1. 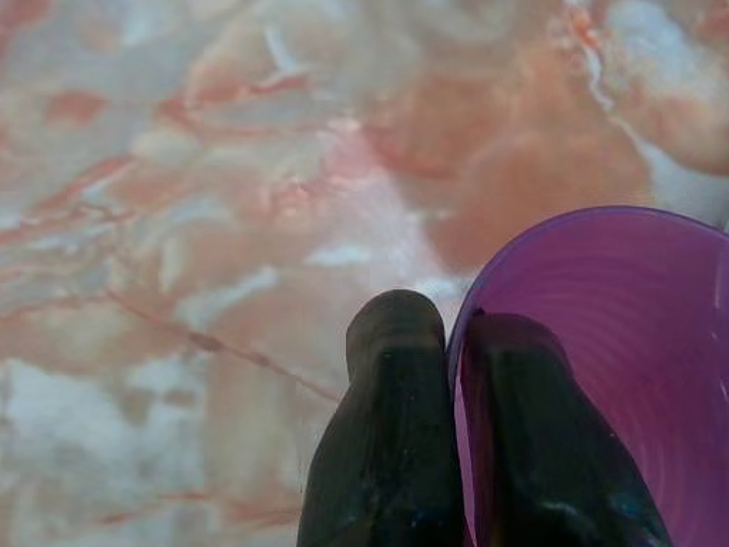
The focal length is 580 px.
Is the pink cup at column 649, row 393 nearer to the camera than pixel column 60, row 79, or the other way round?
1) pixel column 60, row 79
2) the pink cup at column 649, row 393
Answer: 2)
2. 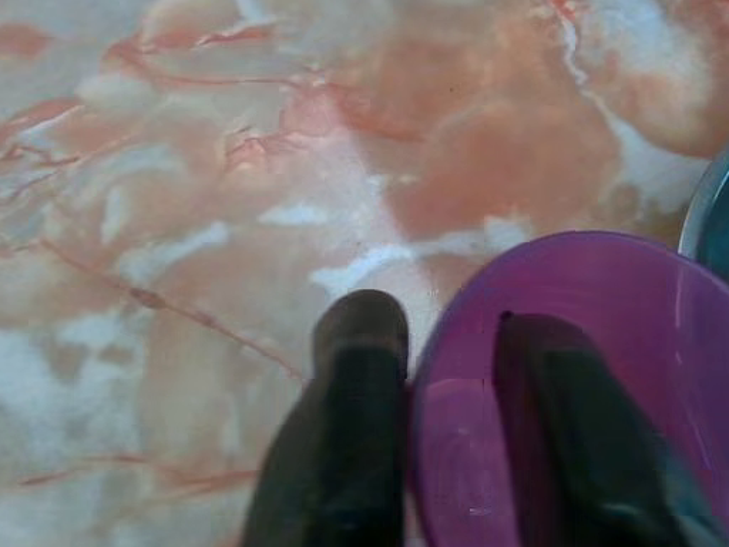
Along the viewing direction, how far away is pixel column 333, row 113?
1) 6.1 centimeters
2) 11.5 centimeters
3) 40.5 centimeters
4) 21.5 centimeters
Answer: 4)
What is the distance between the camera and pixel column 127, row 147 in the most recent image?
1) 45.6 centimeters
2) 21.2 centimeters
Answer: 2)
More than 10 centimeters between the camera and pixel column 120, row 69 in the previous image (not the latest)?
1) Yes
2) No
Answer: 1)
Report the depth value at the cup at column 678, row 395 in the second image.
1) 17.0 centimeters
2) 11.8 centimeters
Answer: 2)
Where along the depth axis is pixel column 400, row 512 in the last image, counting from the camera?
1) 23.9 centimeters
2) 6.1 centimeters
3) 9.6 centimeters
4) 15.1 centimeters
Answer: 2)
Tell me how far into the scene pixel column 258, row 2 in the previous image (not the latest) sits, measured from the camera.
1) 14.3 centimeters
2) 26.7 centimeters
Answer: 2)
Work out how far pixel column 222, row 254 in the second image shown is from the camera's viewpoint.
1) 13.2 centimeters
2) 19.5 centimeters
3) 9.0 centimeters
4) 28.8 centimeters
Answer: 2)
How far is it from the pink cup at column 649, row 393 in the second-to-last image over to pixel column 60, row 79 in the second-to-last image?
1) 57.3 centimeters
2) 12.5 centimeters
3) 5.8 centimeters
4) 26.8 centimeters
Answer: 4)
